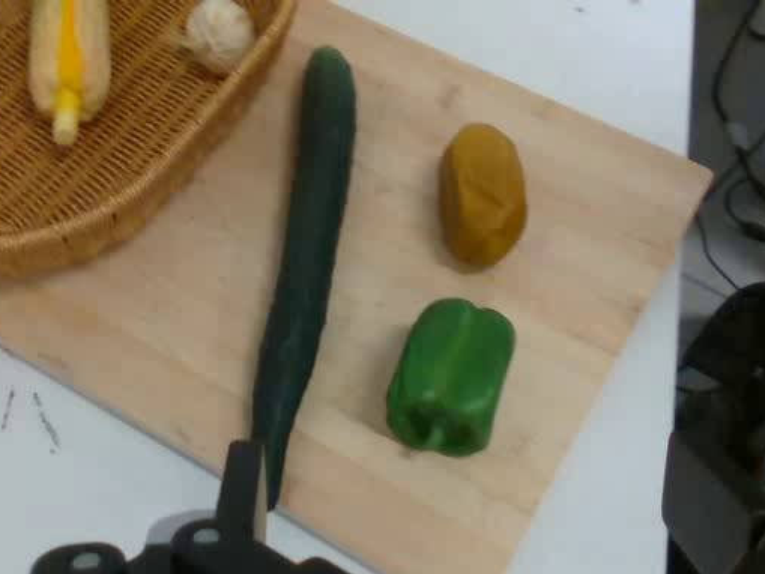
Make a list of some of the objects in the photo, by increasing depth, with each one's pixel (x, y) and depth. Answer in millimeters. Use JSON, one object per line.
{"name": "green bell pepper", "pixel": [444, 395], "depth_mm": 506}
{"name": "dark green cucumber", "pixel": [298, 313], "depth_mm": 554}
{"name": "yellow corn cob", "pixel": [69, 68], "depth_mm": 608}
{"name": "white garlic bulb", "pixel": [220, 33], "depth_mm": 629}

